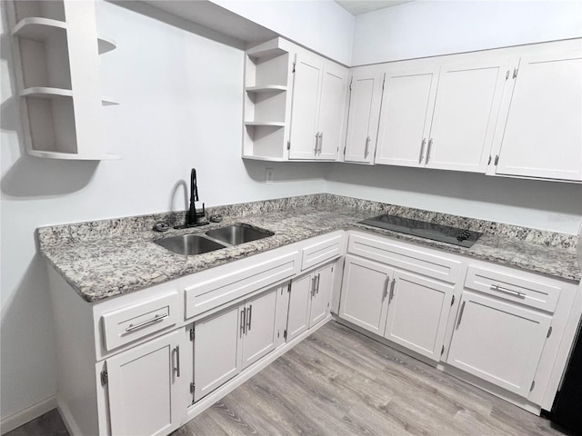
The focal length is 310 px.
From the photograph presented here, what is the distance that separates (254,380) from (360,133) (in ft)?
6.86

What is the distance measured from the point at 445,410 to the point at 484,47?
235 centimetres

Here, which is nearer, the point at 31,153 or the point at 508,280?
the point at 31,153

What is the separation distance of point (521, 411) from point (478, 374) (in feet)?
0.90

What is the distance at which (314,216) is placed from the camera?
2.55 m

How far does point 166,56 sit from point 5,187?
1046 mm

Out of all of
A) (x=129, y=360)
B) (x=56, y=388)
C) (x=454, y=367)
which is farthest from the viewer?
(x=454, y=367)

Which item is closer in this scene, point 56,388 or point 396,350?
point 56,388

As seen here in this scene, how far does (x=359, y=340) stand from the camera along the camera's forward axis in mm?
2422

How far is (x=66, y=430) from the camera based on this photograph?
1.53 metres

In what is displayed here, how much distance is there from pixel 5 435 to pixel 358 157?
9.28 ft

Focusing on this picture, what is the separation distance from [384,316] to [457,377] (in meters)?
0.60

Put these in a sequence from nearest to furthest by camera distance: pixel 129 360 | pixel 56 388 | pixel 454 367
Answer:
pixel 129 360 < pixel 56 388 < pixel 454 367

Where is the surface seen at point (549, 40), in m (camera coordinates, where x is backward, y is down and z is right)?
(-1.85, -1.08, 1.57)

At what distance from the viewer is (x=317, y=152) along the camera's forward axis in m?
2.55

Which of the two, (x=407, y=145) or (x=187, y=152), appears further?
(x=407, y=145)

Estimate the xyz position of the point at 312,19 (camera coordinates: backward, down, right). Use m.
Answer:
(-2.20, -1.43, 0.15)

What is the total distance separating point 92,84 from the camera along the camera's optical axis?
1.28m

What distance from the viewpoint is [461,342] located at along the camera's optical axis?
79.0 inches

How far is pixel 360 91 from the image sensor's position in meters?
2.62

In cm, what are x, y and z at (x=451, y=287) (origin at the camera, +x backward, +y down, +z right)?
(-201, 46, 106)

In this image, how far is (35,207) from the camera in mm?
1439

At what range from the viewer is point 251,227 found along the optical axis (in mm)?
2154
